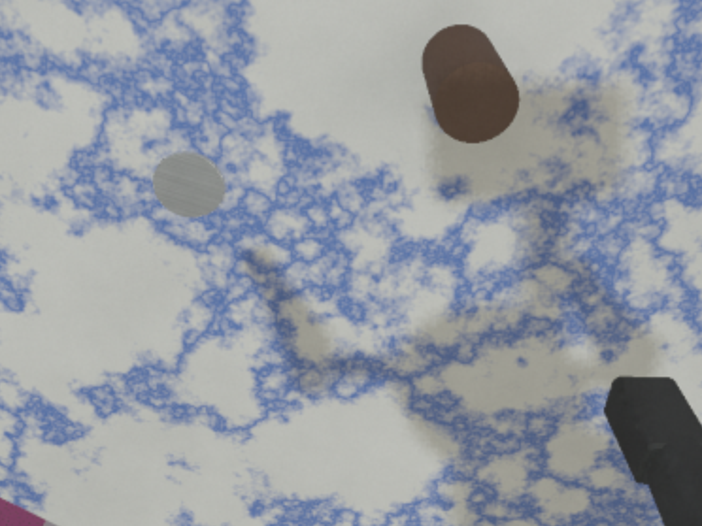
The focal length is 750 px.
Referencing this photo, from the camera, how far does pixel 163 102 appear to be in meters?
0.232

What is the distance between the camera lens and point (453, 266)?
10.43 inches

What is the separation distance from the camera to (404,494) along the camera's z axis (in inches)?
12.87

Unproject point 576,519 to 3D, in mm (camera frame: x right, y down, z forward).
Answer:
(99, 112, 335)

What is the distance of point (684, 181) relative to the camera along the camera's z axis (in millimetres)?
248

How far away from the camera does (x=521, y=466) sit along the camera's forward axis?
1.042ft

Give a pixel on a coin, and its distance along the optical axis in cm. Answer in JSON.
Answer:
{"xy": [189, 183], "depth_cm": 24.5}

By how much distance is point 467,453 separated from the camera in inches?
12.35

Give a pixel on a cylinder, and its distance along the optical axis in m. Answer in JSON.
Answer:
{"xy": [468, 83], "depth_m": 0.191}

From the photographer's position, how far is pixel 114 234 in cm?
25.7

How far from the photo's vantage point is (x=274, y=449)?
1.025 ft

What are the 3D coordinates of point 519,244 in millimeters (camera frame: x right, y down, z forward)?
(58, -7, 260)
